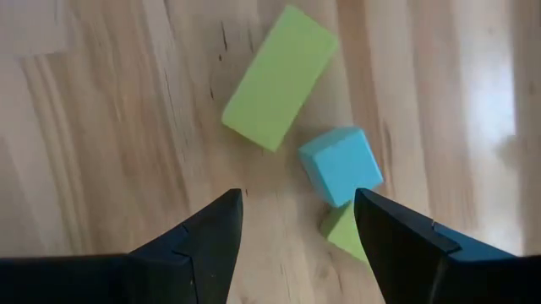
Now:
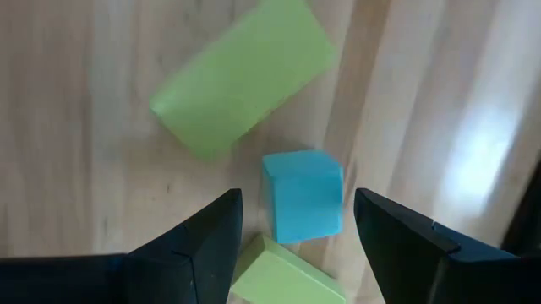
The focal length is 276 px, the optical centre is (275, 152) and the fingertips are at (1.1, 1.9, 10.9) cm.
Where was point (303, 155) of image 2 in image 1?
[335, 133]
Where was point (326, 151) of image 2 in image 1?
[356, 124]
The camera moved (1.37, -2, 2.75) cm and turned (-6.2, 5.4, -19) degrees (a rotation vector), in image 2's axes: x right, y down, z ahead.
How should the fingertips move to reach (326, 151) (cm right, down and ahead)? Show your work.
In image 1: (356, 124)
Lens distortion: small
Corrected for the turn = (356, 124) rotated by (6.2, -5.4, 19) degrees = (339, 119)
Disparity in y = 119 - 151 = -32 px
Pixels from centre = 119 - 152 = -33 px
Depth = (focal length * move down - pixels from centre * move ahead) / disparity = (276 * (-2) - (-33) * 2.75) / (-32) = (-552 - (-90.75)) / (-32) = -461.25 / (-32) = 14.4 cm
Right of the camera = (x - centre x) * depth / focal length = (326 - 275) * 14.4 / 276 = 2.7 cm
Down from the camera = (y - centre y) * depth / focal length = (151 - 152) * 14.4 / 276 = -0.1 cm
Offset = (right, down, depth) - fingertips = (2.7, -0.1, 14.4) - (1.1, 1.9, 10.9) = (1.6, -2.0, 3.5) cm
Between the fingers? no
